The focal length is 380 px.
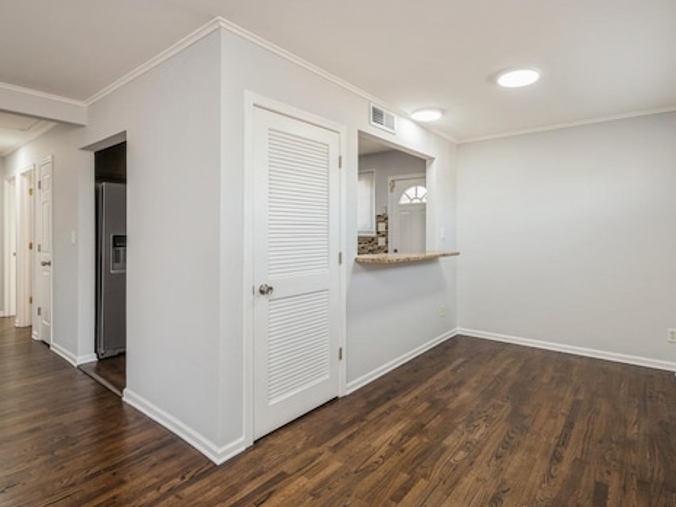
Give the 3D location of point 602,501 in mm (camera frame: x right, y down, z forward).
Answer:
(1279, 1196, 1701)

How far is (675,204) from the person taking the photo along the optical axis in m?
3.10

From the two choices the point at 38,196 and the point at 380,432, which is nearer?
the point at 380,432

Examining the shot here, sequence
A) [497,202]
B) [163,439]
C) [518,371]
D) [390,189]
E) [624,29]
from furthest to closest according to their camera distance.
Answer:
[390,189]
[497,202]
[518,371]
[163,439]
[624,29]

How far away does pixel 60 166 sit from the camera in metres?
4.25

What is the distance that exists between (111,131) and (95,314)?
75.2 inches

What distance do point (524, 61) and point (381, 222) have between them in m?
3.34

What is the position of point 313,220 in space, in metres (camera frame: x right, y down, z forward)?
(-0.15, -0.24, 2.74)

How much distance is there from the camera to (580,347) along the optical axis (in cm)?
372

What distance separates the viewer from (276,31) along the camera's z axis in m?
2.24

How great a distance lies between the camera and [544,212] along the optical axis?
3.89 metres

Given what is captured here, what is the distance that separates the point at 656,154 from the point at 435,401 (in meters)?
3.09

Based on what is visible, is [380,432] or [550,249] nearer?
[380,432]

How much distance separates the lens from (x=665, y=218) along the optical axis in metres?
3.16

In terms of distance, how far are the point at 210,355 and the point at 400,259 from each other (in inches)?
66.4

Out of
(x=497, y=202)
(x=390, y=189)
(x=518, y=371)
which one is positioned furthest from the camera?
(x=390, y=189)

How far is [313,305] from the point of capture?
277 centimetres

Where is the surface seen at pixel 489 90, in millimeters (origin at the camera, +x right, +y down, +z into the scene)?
(1259, -1346, 2934)

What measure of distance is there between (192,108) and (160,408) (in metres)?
1.98

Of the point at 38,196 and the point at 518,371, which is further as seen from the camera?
the point at 38,196

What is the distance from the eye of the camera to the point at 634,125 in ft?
10.8

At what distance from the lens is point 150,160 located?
2789mm

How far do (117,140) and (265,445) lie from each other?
269 centimetres
